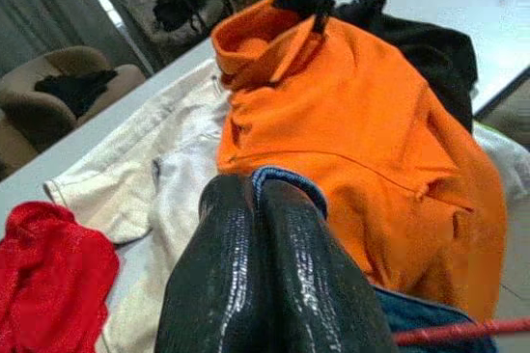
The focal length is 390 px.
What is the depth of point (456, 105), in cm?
37.0
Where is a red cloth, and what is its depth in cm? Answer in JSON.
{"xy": [18, 313], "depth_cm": 41.5}
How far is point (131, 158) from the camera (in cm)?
62.2
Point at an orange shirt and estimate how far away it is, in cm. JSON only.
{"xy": [331, 107], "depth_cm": 34.7}
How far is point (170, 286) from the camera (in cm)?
6.7
